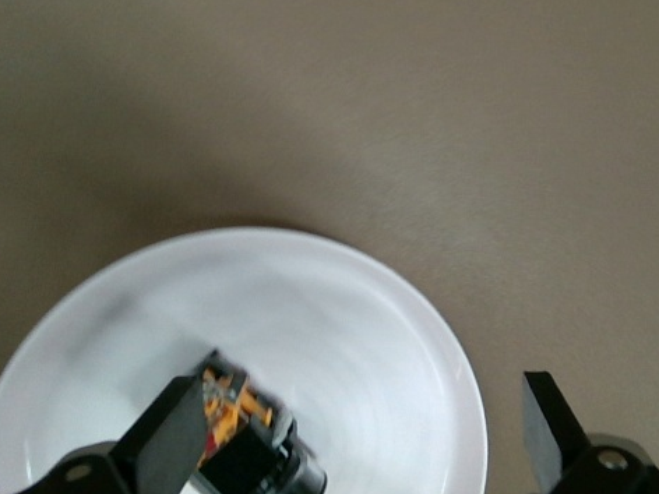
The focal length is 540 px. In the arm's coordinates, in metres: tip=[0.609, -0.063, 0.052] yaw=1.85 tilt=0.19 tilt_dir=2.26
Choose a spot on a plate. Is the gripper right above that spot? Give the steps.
Plate: at (369, 338)
Going straight down, the gripper lands at: (347, 332)
Error right in the picture ≈ 0.008 m
Error up in the picture ≈ -0.003 m
Picture right, in the arm's axes = (cos(yaw), sin(yaw)) = (cos(1.85), sin(1.85)) = (-0.276, 0.961)
Picture up, in the arm's axes = (-sin(yaw), cos(yaw)) = (-0.961, -0.276)
Move = error right · picture right + error up · picture up = 0.008 · (-0.276, 0.961) + (-0.003) · (-0.961, -0.276) = (0.001, 0.009) m
New position = tip + move = (0.609, -0.063) + (0.001, 0.009) = (0.610, -0.054) m
Distance to move = √(0.001² + 0.009²) = 0.009 m
Lined up (within 0.02 m)? 0.009 < 0.02, so yes
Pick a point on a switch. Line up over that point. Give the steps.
Switch: at (246, 440)
Going straight down, the gripper lands at: (347, 332)
Error right in the picture ≈ -0.038 m
Error up in the picture ≈ -0.028 m
Picture right, in the arm's axes = (cos(yaw), sin(yaw)) = (cos(1.85), sin(1.85)) = (-0.276, 0.961)
Picture up, in the arm's axes = (-sin(yaw), cos(yaw)) = (-0.961, -0.276)
Move = error right · picture right + error up · picture up = -0.038 · (-0.276, 0.961) + (-0.028) · (-0.961, -0.276) = (0.037, -0.029) m
New position = tip + move = (0.609, -0.063) + (0.037, -0.029) = (0.646, -0.092) m
Distance to move = √(0.037² + (-0.029)²) = 0.047 m
Lined up already (within 0.02 m)? 0.047 ≥ 0.02, so no
